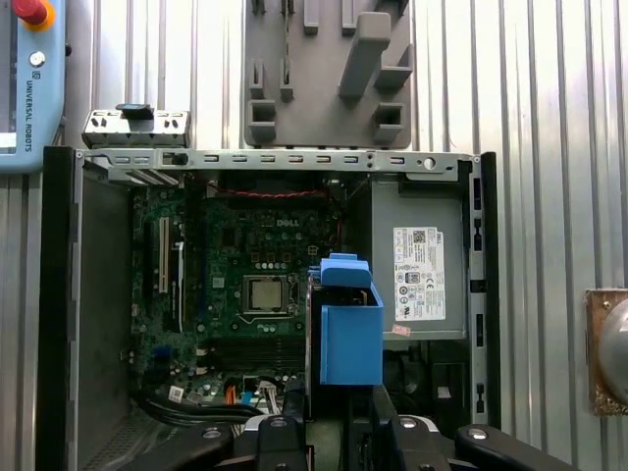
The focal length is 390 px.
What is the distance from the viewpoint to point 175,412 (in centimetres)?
37.4

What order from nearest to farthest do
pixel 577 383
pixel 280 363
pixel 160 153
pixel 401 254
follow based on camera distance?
pixel 160 153, pixel 401 254, pixel 280 363, pixel 577 383

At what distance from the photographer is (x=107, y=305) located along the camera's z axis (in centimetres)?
37.8

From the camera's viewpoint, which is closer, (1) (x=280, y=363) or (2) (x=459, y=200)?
(2) (x=459, y=200)

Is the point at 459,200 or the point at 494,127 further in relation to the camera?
the point at 494,127

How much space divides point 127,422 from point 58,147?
297 millimetres

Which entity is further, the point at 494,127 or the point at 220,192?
the point at 494,127

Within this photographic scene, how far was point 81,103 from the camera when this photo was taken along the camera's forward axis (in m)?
0.47

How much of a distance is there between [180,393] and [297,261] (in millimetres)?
186

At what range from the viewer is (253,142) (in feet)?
1.56

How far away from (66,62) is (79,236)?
27.3 cm

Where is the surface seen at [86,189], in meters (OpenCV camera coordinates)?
(-0.185, -0.041, 0.312)

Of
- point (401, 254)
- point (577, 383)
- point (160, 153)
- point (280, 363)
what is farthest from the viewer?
point (577, 383)

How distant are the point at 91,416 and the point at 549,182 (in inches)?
22.59

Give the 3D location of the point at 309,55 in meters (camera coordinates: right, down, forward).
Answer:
(-0.006, -0.230, 0.481)

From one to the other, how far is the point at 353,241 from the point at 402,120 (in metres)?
0.15

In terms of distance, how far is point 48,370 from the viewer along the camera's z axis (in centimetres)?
28.8

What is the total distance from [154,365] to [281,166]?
11.34 inches

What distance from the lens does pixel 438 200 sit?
0.33 meters

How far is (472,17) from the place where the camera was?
506mm

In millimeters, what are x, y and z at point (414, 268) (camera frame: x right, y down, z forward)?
(83, 23, 323)

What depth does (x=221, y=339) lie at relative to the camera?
44.5 centimetres

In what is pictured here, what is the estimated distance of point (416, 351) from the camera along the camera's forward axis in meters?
0.47
